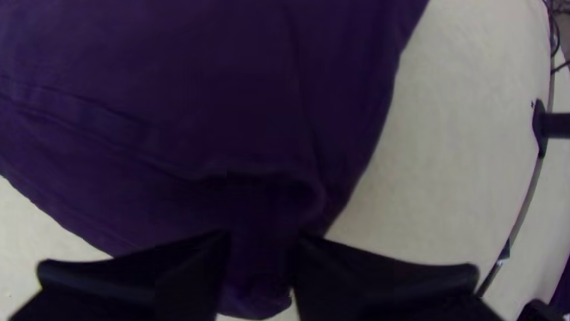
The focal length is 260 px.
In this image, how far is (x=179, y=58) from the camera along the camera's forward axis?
0.384 feet

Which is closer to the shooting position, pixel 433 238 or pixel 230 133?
pixel 230 133

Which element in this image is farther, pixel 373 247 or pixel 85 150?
pixel 373 247

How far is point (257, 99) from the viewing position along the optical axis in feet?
0.41

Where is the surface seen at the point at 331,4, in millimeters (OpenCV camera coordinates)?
(29, -89, 126)

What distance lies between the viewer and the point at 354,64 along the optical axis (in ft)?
0.43

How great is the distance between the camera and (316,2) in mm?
125

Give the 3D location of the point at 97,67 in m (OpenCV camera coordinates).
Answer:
(-0.102, -0.053, 0.109)

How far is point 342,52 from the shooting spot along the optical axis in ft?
0.42

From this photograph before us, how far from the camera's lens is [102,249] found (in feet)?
0.38

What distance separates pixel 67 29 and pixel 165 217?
135mm

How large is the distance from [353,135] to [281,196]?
49mm

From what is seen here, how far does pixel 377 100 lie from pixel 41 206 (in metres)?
0.21

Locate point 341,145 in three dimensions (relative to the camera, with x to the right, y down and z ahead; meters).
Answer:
(0.030, -0.008, 0.132)

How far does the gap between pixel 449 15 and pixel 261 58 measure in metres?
0.16

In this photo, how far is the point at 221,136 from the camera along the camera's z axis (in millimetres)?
122

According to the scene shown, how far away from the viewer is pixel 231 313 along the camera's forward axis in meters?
0.13

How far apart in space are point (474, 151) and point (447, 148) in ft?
0.11

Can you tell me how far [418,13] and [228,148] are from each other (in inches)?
5.88

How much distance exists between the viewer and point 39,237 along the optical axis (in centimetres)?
10.6

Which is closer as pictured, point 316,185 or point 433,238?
point 316,185
